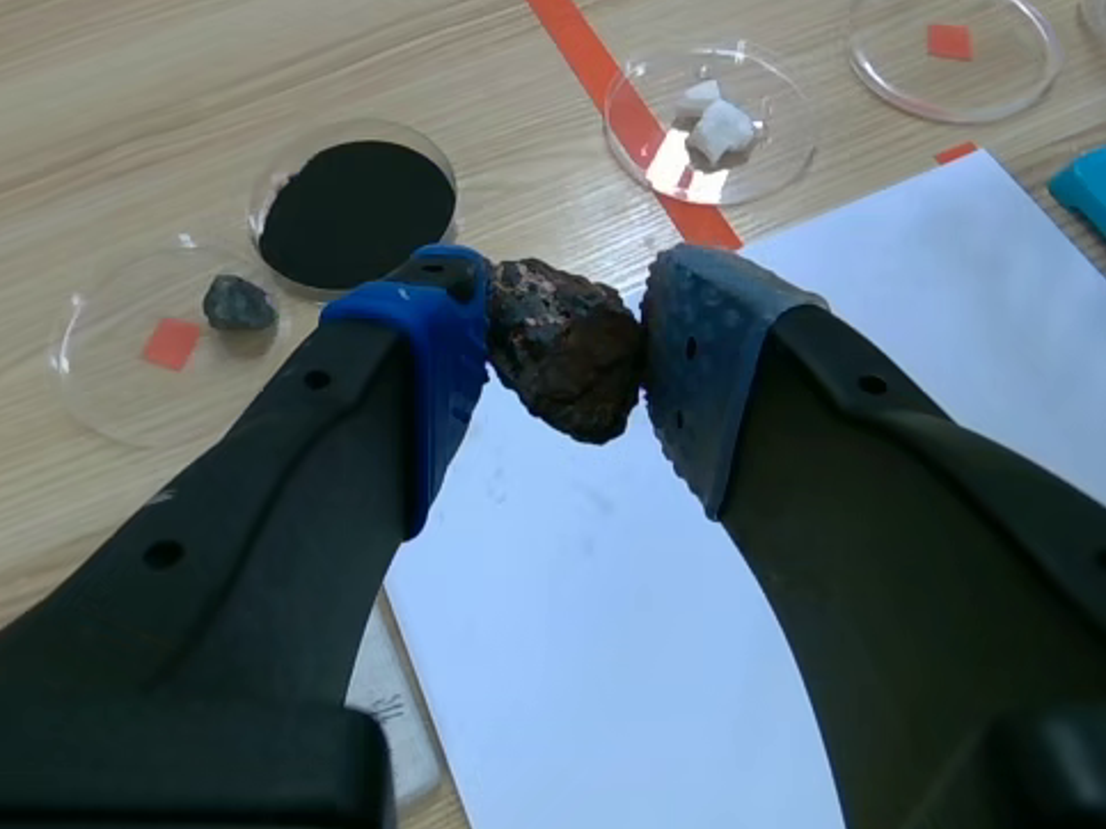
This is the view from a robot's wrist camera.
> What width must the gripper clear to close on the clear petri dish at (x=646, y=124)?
About 9.3 cm, judging by the image.
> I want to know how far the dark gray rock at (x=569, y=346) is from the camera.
The camera is 14.5 cm from the dark gray rock at (x=569, y=346).
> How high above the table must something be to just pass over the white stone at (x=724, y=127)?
It reaches 1.7 cm.
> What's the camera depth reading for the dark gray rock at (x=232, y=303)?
34.8 cm from the camera.
